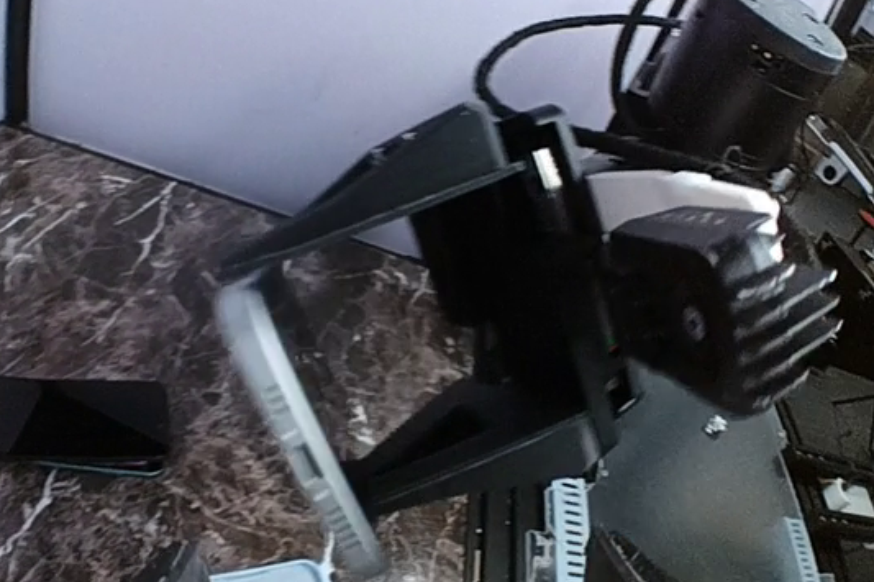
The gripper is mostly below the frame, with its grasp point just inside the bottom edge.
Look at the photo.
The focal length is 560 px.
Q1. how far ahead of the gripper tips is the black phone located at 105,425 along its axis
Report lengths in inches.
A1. 9.4

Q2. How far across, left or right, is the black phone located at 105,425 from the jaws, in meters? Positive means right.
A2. -0.216

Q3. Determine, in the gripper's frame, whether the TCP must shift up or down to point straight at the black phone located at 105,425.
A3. down

